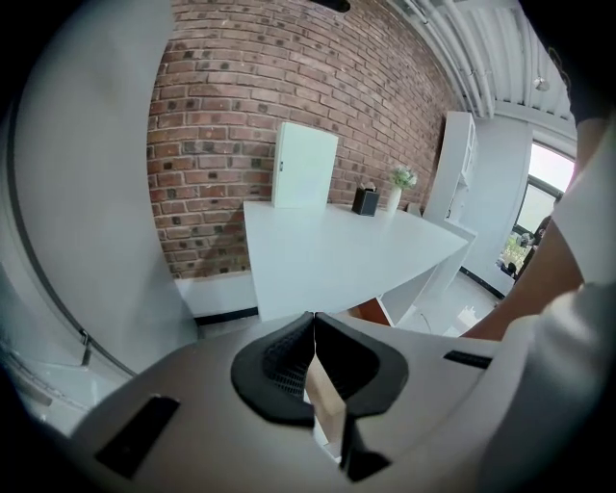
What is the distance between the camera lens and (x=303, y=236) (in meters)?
0.355

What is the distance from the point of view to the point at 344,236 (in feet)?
1.294

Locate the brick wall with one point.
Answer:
(259, 87)

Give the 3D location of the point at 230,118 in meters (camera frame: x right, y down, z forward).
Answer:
(-0.306, -0.485, 0.411)

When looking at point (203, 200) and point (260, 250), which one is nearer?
point (260, 250)

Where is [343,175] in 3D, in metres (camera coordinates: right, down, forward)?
(0.186, -0.395, 0.768)

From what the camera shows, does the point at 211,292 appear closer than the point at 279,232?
No

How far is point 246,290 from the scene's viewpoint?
805 mm

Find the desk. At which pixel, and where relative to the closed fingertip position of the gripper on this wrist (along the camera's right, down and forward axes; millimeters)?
(337, 259), offset (45, -25, 173)

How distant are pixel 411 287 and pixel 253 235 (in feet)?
2.738

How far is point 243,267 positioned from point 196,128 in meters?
0.678

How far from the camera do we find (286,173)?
0.510 m

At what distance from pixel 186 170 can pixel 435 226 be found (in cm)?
139.6

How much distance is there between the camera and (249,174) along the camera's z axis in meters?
0.558

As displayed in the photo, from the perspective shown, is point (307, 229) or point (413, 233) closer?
point (307, 229)

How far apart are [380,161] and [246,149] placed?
814 millimetres

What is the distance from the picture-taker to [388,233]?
0.485 m

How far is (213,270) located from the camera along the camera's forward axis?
674mm

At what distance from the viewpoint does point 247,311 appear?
0.873 m
